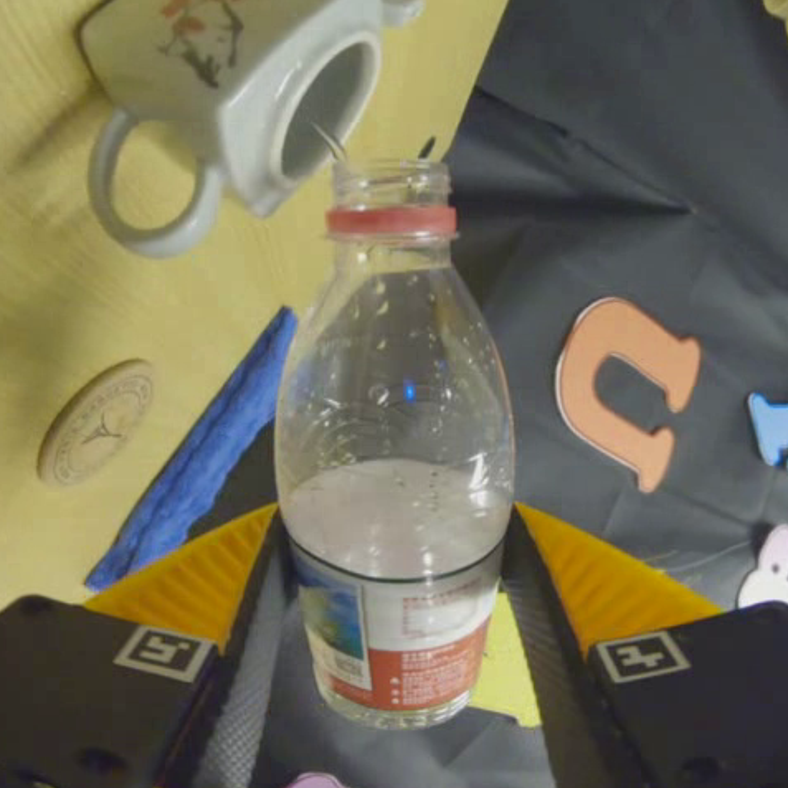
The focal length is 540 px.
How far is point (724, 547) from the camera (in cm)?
67.8
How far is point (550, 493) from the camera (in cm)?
70.6
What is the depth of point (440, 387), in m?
0.109
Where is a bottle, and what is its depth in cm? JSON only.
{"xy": [392, 438], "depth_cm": 10.8}
